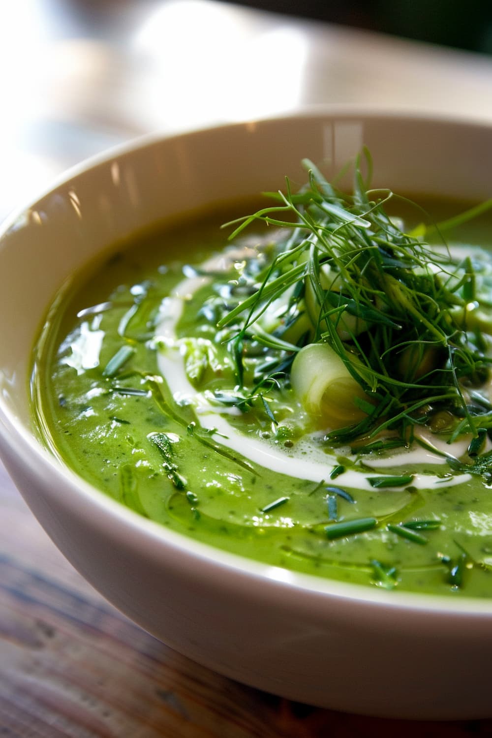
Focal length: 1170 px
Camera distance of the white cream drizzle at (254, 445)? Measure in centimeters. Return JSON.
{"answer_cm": 29.2}
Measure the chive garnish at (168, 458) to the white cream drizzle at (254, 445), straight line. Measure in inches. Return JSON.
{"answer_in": 0.9}
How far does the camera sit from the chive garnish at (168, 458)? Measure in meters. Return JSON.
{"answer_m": 0.289}
